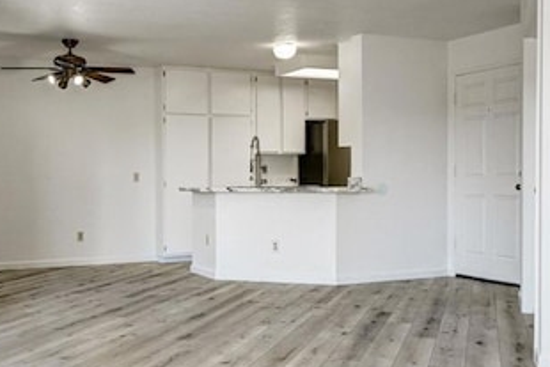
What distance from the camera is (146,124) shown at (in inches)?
343

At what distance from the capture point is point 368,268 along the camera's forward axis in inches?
271

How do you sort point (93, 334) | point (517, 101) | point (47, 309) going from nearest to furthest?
1. point (93, 334)
2. point (47, 309)
3. point (517, 101)

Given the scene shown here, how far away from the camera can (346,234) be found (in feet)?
22.2

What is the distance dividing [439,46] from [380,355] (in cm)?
415

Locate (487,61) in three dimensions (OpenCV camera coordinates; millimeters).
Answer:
(1943, -1113, 6845)

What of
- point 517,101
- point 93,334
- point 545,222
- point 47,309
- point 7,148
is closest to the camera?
point 545,222

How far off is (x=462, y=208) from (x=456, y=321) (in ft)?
7.98

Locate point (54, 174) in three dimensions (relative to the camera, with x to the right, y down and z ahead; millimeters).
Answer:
(-2592, -102, 8253)

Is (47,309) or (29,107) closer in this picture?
(47,309)

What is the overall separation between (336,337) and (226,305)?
1394 millimetres

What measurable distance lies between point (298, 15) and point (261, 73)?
3.12m

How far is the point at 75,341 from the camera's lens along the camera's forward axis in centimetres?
423

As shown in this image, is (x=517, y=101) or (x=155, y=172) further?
(x=155, y=172)

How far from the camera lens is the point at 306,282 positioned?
6751 millimetres

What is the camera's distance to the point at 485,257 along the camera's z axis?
685cm

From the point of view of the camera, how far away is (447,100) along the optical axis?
7.27 metres

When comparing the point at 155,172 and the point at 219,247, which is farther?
the point at 155,172

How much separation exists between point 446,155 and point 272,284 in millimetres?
2174

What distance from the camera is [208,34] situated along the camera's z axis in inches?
267

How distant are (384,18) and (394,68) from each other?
875 mm

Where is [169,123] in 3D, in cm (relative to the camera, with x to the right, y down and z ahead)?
(-129, -72, 868)

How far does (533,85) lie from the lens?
17.2ft
